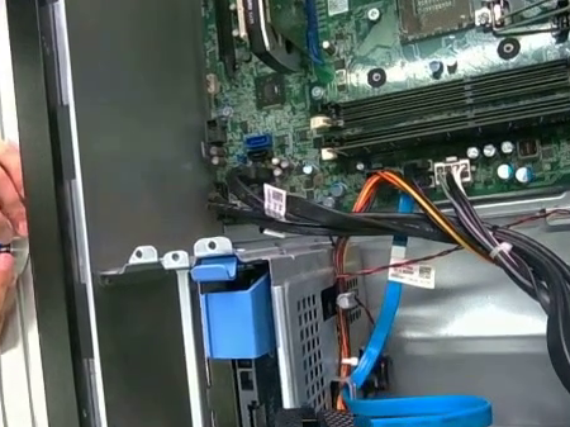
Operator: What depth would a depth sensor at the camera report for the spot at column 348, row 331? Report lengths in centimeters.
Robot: It's 26.7 cm away.
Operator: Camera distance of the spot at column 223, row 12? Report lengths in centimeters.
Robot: Around 35.2 cm.
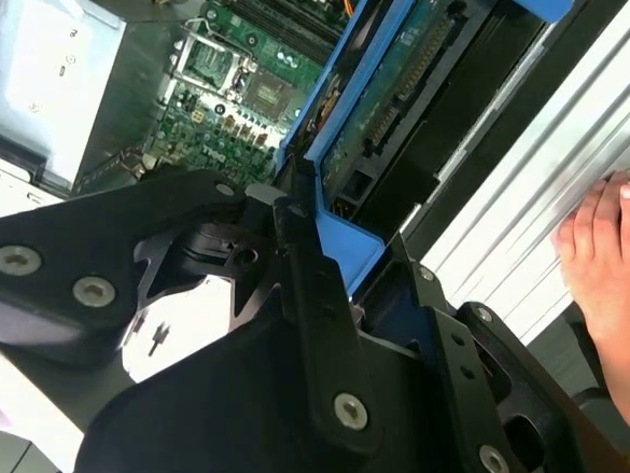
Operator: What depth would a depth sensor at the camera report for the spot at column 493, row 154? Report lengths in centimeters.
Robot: It's 28.4 cm away.
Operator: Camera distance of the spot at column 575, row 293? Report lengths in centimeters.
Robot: Around 51.7 cm.
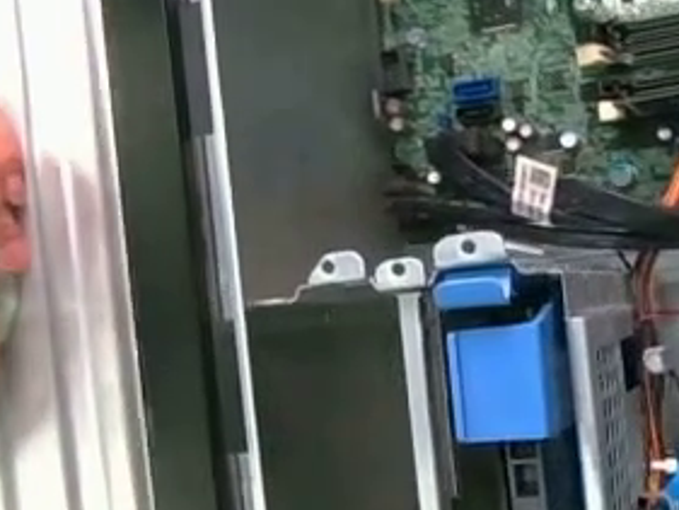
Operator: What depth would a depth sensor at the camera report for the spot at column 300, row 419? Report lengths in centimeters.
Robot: It's 29.4 cm away.
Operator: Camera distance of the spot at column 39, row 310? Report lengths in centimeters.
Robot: Around 49.0 cm.
